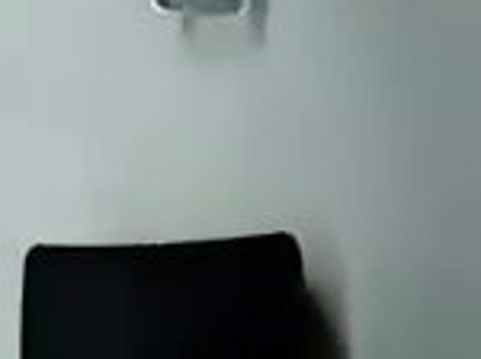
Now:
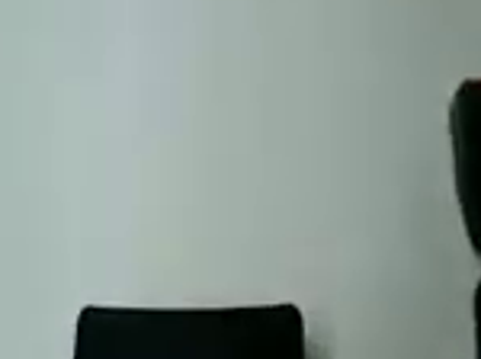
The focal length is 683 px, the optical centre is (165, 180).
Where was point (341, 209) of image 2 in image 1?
out of view
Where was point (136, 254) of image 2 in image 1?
out of view
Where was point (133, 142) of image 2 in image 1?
out of view
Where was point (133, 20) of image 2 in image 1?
out of view
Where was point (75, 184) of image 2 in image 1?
out of view
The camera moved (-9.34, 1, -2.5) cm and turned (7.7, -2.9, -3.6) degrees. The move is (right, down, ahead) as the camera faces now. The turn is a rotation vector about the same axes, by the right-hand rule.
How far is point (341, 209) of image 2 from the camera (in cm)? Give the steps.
In image 1: out of view, so can't triangulate
Depth by eye ~ 18.5 cm
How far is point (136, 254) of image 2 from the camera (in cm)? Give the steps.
In image 1: out of view, so can't triangulate
Depth by eye ~ 18.9 cm
